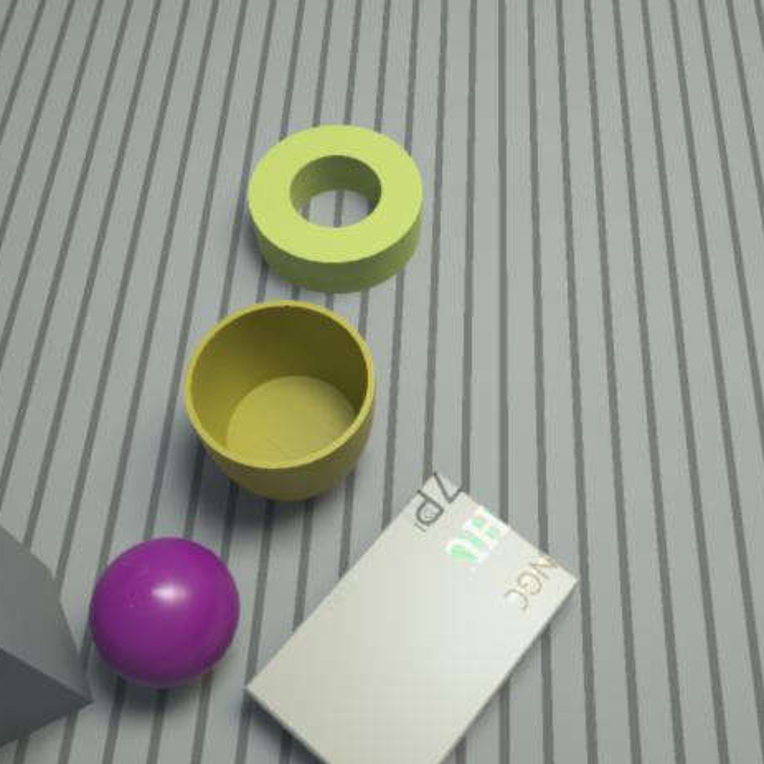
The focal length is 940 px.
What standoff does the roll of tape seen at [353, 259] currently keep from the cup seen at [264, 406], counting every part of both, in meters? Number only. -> 0.031
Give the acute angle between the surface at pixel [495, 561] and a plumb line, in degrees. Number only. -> 90
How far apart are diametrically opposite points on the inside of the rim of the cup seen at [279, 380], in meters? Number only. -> 0.050
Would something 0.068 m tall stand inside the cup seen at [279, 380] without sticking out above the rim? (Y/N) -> N.
